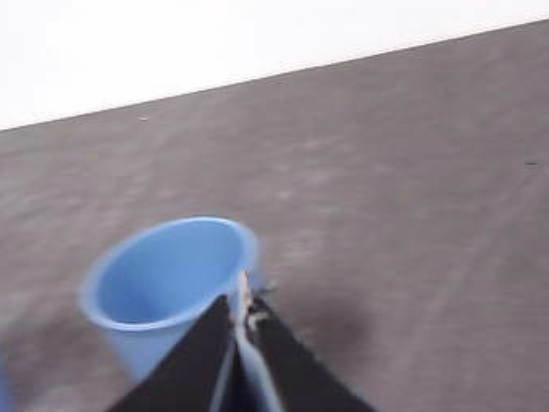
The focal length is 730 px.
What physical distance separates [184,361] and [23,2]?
788 millimetres

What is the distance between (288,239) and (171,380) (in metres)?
0.432

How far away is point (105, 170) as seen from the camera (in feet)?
2.327

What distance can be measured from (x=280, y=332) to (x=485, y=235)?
38.5 cm

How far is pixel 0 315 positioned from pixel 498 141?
0.399 meters

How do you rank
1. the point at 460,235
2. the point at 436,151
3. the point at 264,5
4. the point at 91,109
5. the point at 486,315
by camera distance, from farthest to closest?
the point at 91,109, the point at 264,5, the point at 436,151, the point at 460,235, the point at 486,315

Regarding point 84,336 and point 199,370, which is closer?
point 199,370

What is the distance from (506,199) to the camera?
501mm

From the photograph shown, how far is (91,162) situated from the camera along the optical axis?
2.424 feet

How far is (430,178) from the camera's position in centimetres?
54.7

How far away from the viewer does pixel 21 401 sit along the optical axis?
0.455 meters

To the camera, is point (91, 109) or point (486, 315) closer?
point (486, 315)

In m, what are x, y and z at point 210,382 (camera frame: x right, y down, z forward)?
(-0.008, 0.023, 0.097)

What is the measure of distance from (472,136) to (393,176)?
76 mm

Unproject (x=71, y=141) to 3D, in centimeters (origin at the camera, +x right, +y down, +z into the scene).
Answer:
(-22.7, -7.2, 80.2)

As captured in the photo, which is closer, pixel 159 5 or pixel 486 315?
pixel 486 315

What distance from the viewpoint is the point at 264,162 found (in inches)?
25.19

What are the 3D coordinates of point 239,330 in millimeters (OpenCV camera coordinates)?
(-5, 19, 113)

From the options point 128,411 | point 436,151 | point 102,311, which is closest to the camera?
point 128,411

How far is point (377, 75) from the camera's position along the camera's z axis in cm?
73.8

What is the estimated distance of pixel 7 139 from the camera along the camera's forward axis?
0.863m

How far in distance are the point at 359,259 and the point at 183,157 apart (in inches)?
10.28

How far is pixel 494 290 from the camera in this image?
0.431m
